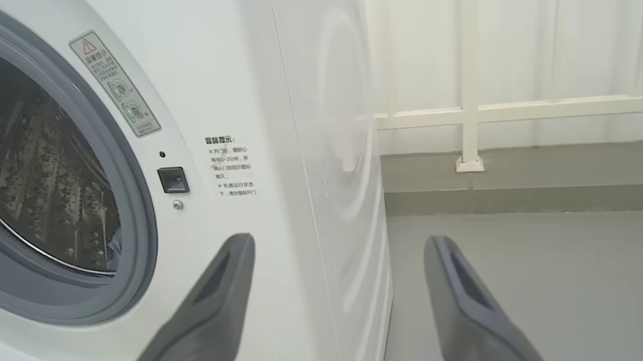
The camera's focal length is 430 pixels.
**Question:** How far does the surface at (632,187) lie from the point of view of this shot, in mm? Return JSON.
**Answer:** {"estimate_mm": 1001}

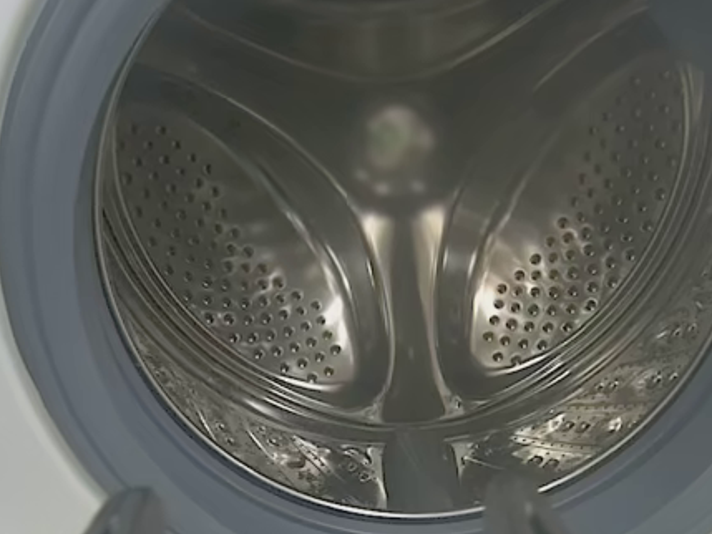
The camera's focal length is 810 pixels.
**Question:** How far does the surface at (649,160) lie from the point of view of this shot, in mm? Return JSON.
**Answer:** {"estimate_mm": 658}

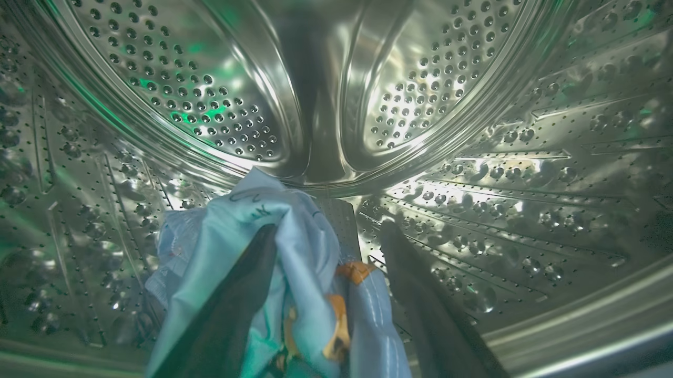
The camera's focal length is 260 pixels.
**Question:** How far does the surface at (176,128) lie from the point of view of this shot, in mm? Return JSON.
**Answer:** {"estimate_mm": 312}

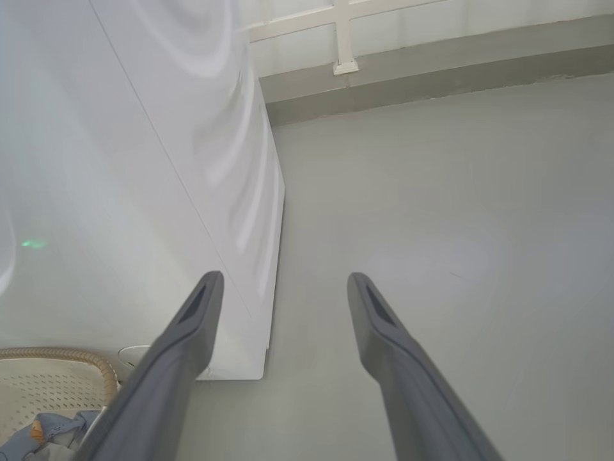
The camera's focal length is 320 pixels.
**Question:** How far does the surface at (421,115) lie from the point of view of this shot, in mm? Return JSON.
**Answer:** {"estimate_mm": 893}

